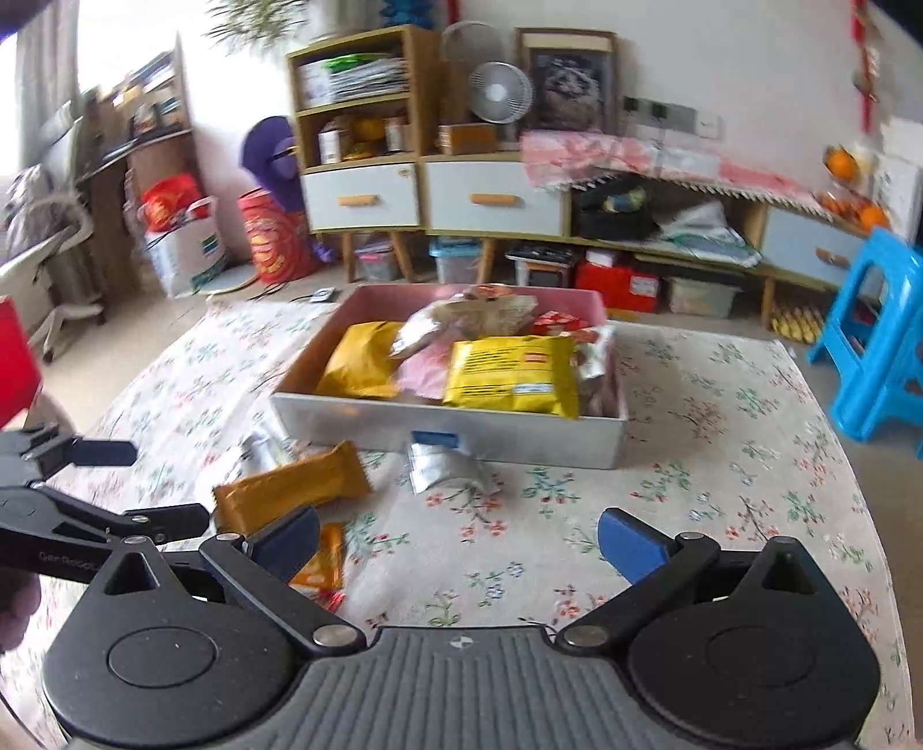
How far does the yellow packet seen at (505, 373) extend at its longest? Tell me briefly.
Roughly 8.6 cm.
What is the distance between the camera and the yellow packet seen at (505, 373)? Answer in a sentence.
I'd say 27.5 cm.
